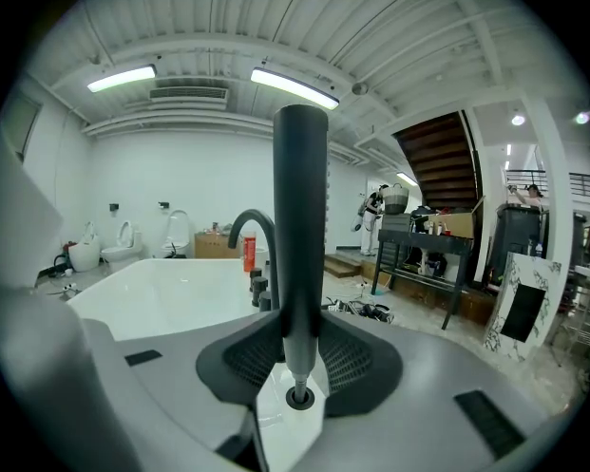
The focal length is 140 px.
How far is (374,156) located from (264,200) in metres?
3.86

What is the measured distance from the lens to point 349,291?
260.5 centimetres

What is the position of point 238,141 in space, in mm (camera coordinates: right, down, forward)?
(-1504, -2538, 3298)

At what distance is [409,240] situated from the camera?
6.029 ft

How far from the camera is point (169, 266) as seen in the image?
2.952ft

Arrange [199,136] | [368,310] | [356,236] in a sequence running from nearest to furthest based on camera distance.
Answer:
[368,310] → [199,136] → [356,236]

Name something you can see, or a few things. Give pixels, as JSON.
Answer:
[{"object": "round holder", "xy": [298, 398]}]

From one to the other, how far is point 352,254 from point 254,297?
446.8 centimetres

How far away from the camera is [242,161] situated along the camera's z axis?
11.222 ft

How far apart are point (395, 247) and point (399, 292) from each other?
3.145ft

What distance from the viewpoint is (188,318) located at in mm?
445

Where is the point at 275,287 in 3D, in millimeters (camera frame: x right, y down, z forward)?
(-44, 114, 307)

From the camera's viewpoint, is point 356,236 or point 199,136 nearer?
point 199,136

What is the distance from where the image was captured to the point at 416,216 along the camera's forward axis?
2589mm

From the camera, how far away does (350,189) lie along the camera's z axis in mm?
4922

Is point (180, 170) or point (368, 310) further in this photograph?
point (180, 170)

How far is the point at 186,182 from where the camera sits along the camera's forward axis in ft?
9.72

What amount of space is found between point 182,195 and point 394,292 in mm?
5291
